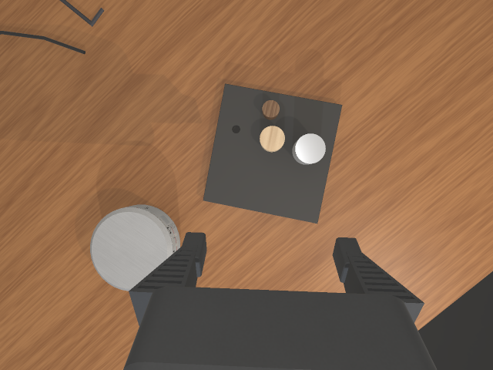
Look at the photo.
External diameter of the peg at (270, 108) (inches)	0.7 inches
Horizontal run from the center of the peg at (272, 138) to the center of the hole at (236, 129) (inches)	1.5 inches
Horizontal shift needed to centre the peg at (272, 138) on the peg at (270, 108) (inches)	1.1 inches
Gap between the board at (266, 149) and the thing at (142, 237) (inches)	1.6 inches
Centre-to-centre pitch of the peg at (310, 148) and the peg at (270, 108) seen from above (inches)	2.1 inches
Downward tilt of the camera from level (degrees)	86 degrees
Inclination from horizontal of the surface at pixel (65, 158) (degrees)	0 degrees
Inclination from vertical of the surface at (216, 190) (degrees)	90 degrees
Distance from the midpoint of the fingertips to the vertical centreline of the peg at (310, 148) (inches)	3.0 inches
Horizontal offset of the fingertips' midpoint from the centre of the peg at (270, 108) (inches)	4.1 inches
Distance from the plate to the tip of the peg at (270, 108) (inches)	0.5 inches
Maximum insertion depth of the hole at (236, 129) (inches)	0.3 inches
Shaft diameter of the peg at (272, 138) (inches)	1.0 inches
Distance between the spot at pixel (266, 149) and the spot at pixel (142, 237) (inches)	5.9 inches
